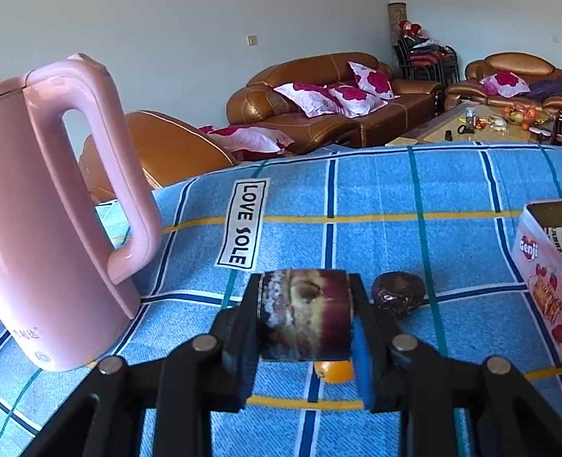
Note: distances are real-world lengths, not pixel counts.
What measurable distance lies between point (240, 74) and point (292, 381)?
256.7 cm

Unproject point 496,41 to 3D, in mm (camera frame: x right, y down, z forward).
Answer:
(2634, -2257, 2673)

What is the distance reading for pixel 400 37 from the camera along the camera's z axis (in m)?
3.186

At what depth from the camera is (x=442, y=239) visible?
237 millimetres

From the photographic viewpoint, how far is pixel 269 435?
14.5cm

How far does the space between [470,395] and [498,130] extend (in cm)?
177.9

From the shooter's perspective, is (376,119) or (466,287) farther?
(376,119)

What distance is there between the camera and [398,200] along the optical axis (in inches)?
10.30

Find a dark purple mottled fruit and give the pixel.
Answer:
(304, 315)

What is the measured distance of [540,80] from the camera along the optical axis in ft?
7.140

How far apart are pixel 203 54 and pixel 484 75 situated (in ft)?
9.886

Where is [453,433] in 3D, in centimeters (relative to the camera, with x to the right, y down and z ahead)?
(3.4, 4.3, 4.7)

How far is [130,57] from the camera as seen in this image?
1.719m

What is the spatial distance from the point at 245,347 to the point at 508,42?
14.235ft

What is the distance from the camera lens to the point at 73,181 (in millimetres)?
190

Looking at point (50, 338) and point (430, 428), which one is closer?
point (430, 428)

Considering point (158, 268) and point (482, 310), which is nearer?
point (482, 310)

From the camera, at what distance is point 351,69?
2.703 metres
